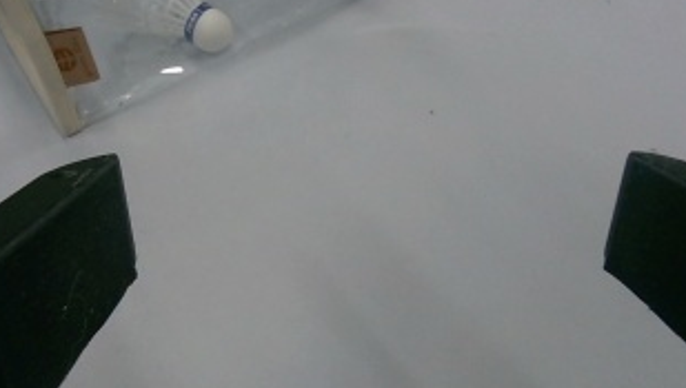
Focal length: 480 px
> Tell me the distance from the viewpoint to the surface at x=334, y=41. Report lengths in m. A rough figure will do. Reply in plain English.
Seen from the camera, the surface at x=334, y=41 lies at a depth of 0.30 meters.
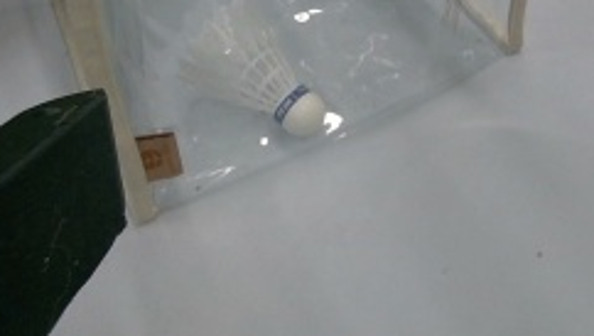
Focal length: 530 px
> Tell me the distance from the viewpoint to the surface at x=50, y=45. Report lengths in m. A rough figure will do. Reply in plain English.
Seen from the camera, the surface at x=50, y=45 lies at a depth of 0.37 meters.
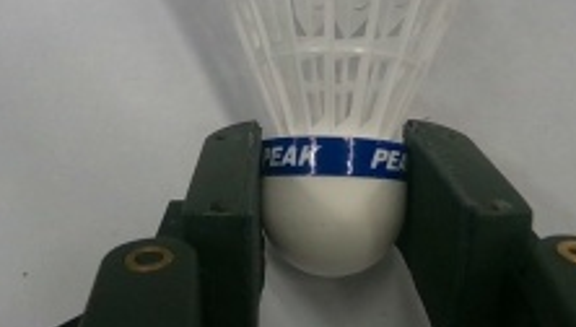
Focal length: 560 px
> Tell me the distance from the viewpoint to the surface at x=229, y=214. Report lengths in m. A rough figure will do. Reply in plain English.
Seen from the camera, the surface at x=229, y=214 lies at a depth of 0.07 meters.
